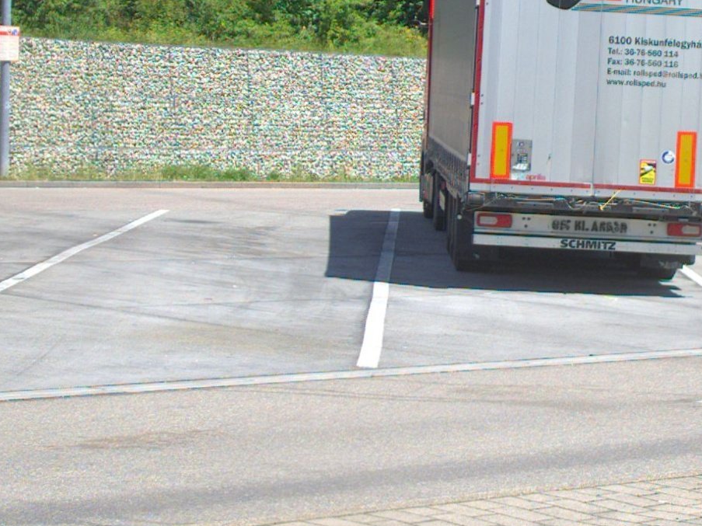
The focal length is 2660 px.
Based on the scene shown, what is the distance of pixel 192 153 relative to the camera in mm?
51522

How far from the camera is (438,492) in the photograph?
38.4 feet

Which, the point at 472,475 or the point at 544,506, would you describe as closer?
the point at 544,506

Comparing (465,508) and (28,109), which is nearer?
(465,508)

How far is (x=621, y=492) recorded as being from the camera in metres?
10.7

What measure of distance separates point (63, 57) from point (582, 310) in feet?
87.7

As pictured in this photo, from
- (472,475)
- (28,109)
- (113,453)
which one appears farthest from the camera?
(28,109)

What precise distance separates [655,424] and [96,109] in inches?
1414

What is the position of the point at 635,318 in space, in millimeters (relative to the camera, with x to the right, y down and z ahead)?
(2555, 502, 23875)

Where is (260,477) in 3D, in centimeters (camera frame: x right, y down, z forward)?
(-42, 98, 1228)

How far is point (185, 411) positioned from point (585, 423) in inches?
94.9

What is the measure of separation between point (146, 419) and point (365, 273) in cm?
1303

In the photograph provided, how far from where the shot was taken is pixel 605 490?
10.7m

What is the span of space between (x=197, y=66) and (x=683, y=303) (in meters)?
27.1

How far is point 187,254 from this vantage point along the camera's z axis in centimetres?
2970

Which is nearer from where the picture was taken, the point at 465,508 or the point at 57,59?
the point at 465,508

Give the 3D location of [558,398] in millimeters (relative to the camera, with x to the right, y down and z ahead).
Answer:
(1305, 845, 16713)

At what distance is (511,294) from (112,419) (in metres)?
11.4

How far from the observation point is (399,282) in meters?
27.1

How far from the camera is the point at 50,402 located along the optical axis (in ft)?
54.6

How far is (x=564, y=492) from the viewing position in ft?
37.1

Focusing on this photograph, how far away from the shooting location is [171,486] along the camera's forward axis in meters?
12.0

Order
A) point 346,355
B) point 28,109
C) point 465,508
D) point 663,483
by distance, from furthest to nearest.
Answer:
point 28,109
point 346,355
point 663,483
point 465,508
